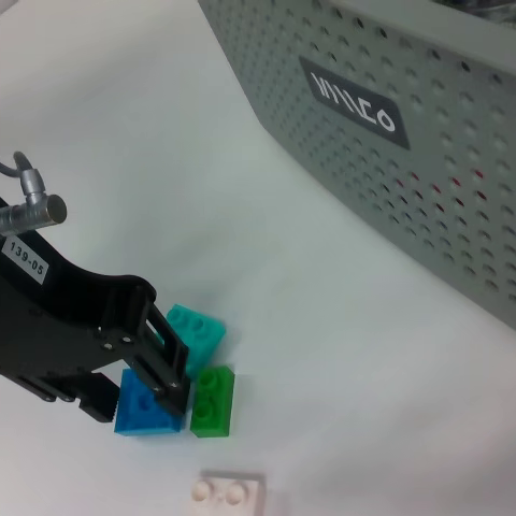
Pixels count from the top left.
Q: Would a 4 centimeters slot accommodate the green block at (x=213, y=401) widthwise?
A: Yes.
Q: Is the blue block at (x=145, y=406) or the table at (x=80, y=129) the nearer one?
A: The blue block is in front.
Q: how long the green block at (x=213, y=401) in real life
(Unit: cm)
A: Maybe 3.2 centimeters.
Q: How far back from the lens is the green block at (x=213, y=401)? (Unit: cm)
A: 29.8 centimeters or so.
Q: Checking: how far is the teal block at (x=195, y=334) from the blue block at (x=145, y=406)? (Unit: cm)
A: It's about 4.2 centimeters.
